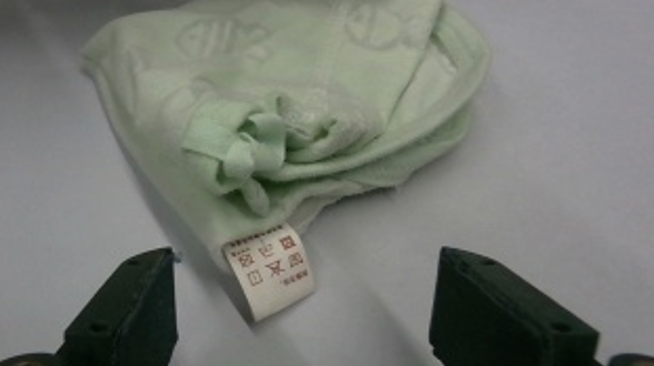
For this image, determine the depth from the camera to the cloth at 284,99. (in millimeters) 125
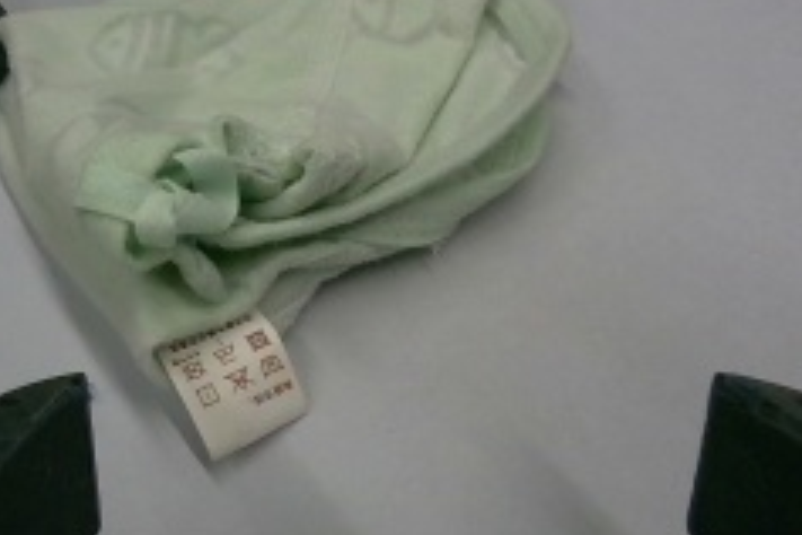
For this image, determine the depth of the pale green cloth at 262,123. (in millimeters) 143
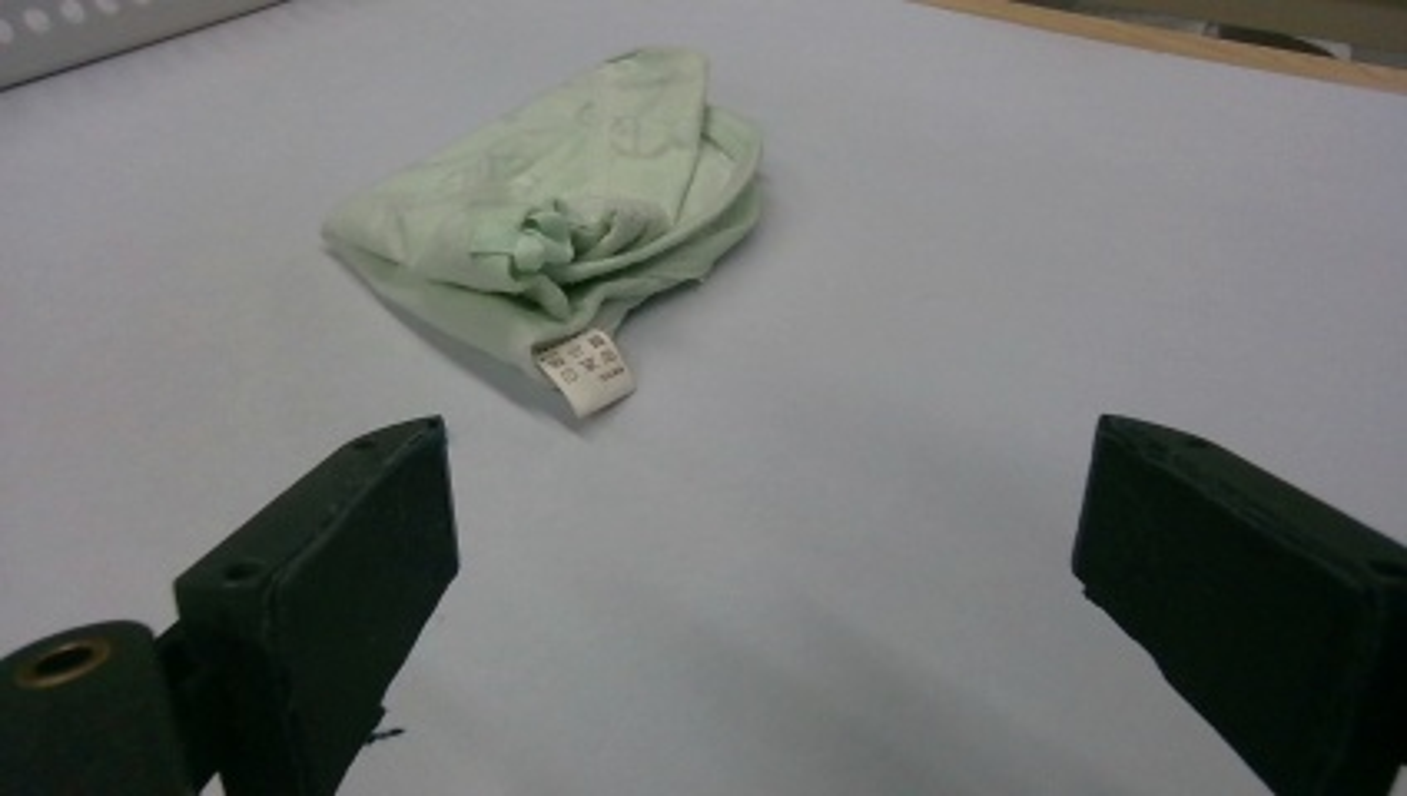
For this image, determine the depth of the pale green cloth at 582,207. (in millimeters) 198
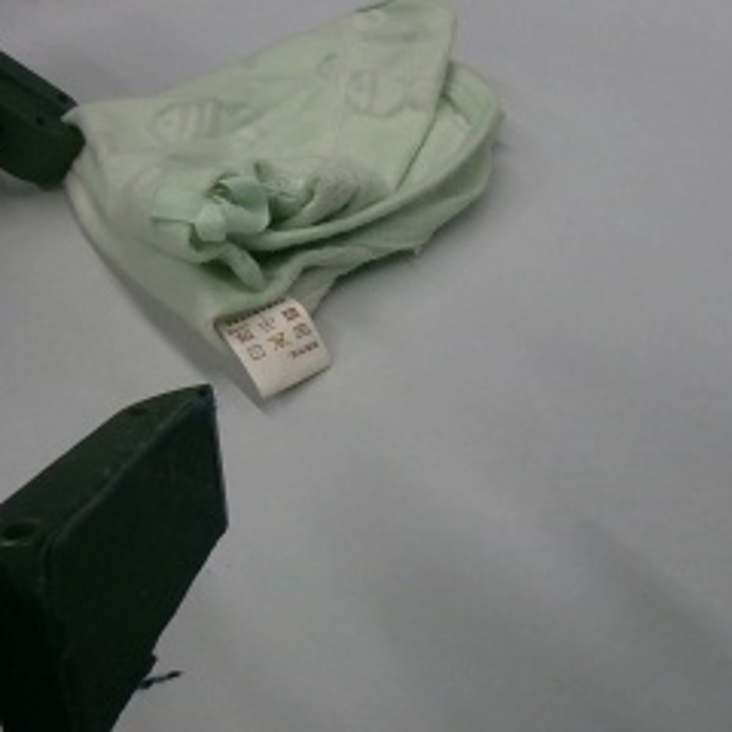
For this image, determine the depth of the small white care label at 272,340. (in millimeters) 158
